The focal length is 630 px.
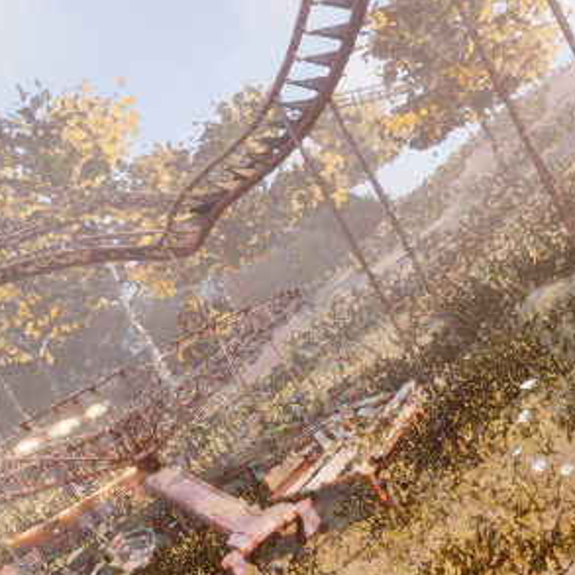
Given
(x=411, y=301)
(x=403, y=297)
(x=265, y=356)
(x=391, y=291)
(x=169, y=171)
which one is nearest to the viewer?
(x=411, y=301)

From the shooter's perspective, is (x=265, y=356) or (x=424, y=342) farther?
(x=265, y=356)

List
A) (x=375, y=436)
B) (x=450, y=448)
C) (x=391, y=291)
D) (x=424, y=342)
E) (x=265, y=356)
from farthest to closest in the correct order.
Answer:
1. (x=265, y=356)
2. (x=391, y=291)
3. (x=424, y=342)
4. (x=375, y=436)
5. (x=450, y=448)

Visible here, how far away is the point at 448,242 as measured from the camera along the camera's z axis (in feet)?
147

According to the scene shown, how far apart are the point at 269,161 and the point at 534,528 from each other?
1711 cm

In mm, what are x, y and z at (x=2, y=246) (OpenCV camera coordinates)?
(-24221, -2984, 57452)

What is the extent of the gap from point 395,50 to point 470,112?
19.8 feet

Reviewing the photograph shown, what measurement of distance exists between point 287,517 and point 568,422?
4785 mm

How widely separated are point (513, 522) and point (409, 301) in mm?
26861

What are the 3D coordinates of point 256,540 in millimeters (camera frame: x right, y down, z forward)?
(-496, 4132, 9729)

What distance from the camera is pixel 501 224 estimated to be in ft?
125

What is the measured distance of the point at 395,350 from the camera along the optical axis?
31.3 m

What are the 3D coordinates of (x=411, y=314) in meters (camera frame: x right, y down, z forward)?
(6.54, 1.59, 32.51)

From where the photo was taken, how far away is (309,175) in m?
58.6

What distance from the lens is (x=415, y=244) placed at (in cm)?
5516

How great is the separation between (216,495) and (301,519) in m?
2.37

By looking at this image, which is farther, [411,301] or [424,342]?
[411,301]

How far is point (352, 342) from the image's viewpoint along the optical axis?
3449cm

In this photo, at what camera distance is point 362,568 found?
7.83 meters

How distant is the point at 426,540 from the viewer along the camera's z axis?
7.55 metres

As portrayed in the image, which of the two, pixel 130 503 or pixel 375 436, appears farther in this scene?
pixel 130 503

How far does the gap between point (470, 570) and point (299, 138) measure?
16894 millimetres

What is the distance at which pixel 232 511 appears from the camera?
1118 centimetres
